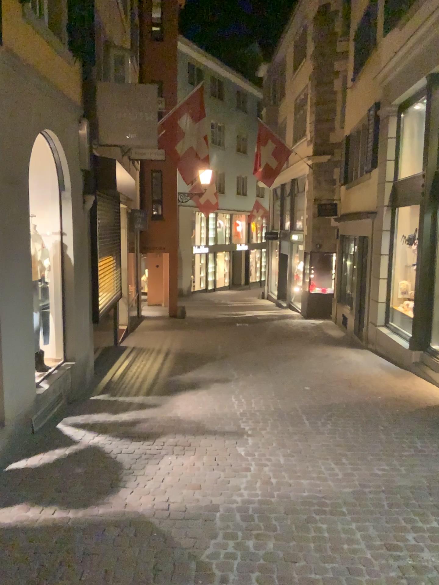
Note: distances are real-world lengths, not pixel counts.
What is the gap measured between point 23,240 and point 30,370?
1143 millimetres

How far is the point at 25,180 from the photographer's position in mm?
4168

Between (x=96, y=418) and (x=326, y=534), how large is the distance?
9.00ft

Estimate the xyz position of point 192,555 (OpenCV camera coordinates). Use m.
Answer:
(-0.15, 1.48, 2.67)

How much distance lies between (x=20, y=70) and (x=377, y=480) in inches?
178

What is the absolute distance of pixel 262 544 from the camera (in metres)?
2.80

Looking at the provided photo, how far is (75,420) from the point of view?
4.82 meters

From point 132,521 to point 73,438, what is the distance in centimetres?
157

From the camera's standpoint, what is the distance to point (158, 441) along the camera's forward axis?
4.38 metres

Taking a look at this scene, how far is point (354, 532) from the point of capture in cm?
296

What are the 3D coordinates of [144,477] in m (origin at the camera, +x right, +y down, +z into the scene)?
(-0.55, 1.42, 3.62)

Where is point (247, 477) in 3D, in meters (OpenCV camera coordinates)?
(0.21, 1.45, 3.68)

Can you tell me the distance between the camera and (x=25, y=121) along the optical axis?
14.1 ft

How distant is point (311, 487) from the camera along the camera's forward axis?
3564mm

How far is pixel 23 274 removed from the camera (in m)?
4.21

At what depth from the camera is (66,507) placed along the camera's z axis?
314 centimetres
